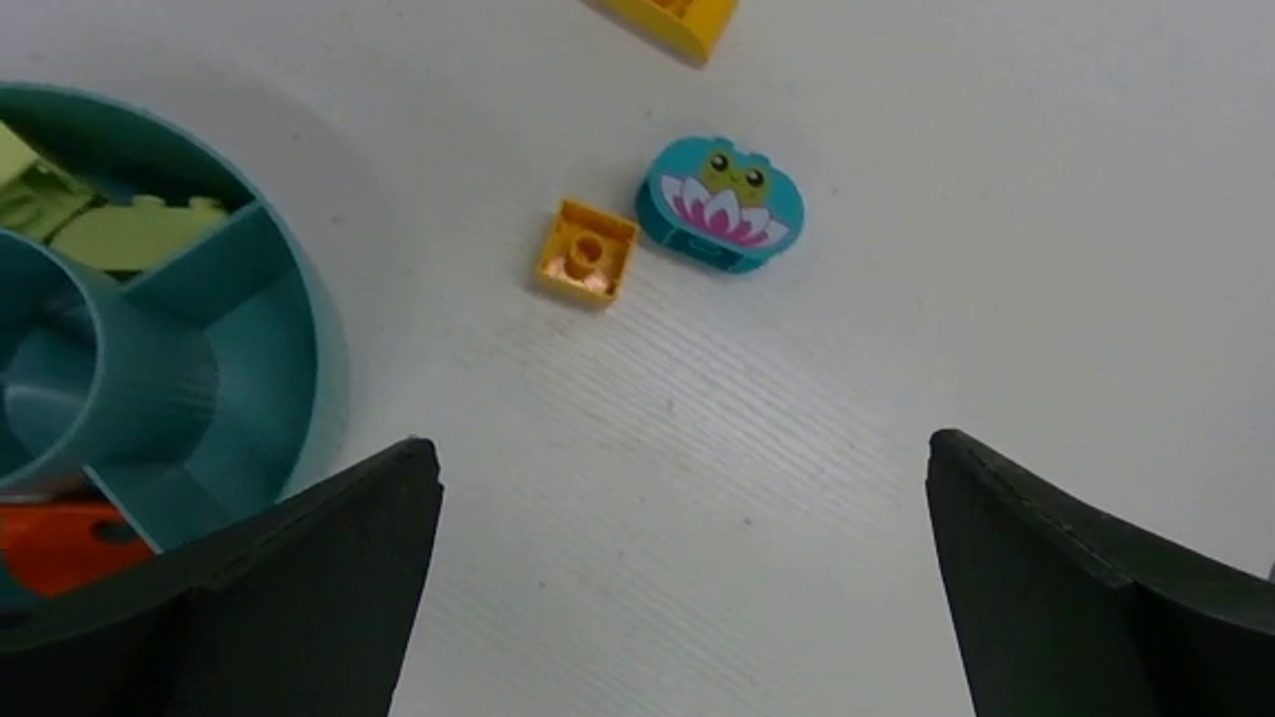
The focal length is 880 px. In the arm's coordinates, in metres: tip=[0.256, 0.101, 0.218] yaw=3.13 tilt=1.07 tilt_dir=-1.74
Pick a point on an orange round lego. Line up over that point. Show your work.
Orange round lego: at (60, 547)
Where the gripper would land: (566, 480)
Error right in the picture: about -0.151 m
Error up in the picture: about -0.020 m
Picture right, in the arm's axes = (cos(yaw), sin(yaw)) = (cos(3.13), sin(3.13)) = (-1.000, 0.012)
Picture up, in the arm's axes = (-sin(yaw), cos(yaw)) = (-0.012, -1.000)
Move = error right * picture right + error up * picture up = -0.151 * (-1.000, 0.012) + (-0.020) * (-0.012, -1.000) = (0.151, 0.018) m
Goal = tip + move = (0.256, 0.101) + (0.151, 0.018) = (0.407, 0.119) m
Length of the move = sqrt(0.151^2 + 0.018^2) = 0.152 m
Lined up already (within 0.02 m)? 0.152 >= 0.02, so no
